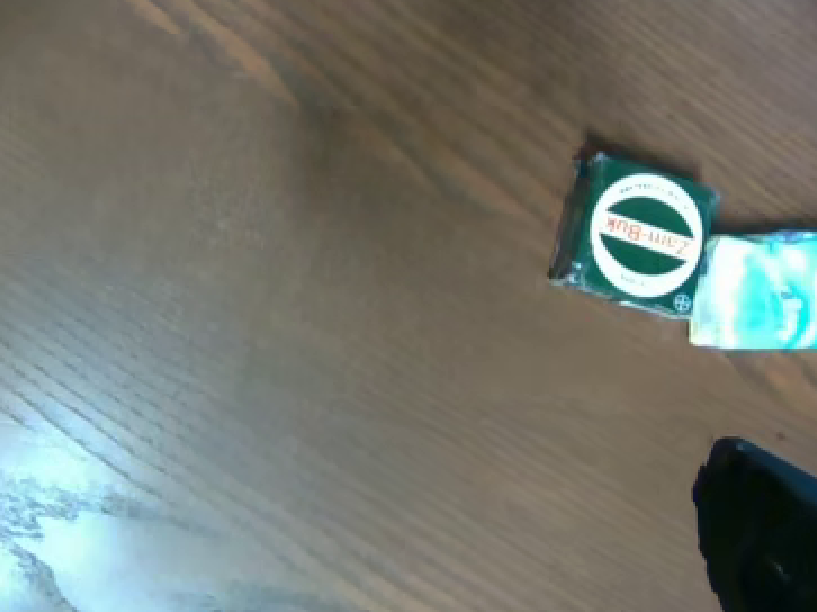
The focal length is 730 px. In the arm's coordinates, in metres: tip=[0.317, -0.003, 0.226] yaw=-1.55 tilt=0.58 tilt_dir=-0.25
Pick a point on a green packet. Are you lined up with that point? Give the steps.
Green packet: at (635, 212)
Where the gripper would land: (243, 352)
Offset right in the image ≈ 0.174 m
Offset up in the image ≈ 0.064 m
Image right, in the arm's axes = (cos(yaw), sin(yaw)) = (cos(-1.55), sin(-1.55)) = (0.021, -1.000)
Image up, in the arm's axes = (-sin(yaw), cos(yaw)) = (1.000, 0.021)
Move = offset right × image right + offset up × image up = 0.174 × (0.021, -1.000) + 0.064 × (1.000, 0.021) = (0.068, -0.173) m
New position = tip + move = (0.317, -0.003) + (0.068, -0.173) = (0.385, -0.176) m
Distance to move = √(0.068² + (-0.173)²) = 0.186 m
Lined up (within 0.02 m)? 0.186 ≥ 0.02, so no
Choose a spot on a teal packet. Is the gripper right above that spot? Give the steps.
Teal packet: at (775, 302)
Where the gripper would land: (243, 352)
Offset right in the image ≈ 0.240 m
Offset up in the image ≈ 0.024 m
Image right, in the arm's axes = (cos(yaw), sin(yaw)) = (cos(-1.55), sin(-1.55)) = (0.021, -1.000)
Image up, in the arm's axes = (-sin(yaw), cos(yaw)) = (1.000, 0.021)
Move = offset right × image right + offset up × image up = 0.240 × (0.021, -1.000) + 0.024 × (1.000, 0.021) = (0.029, -0.239) m
New position = tip + move = (0.317, -0.003) + (0.029, -0.239) = (0.346, -0.242) m
Distance to move = √(0.029² + (-0.239)²) = 0.241 m
Lined up (within 0.02 m)? 0.241 ≥ 0.02, so no
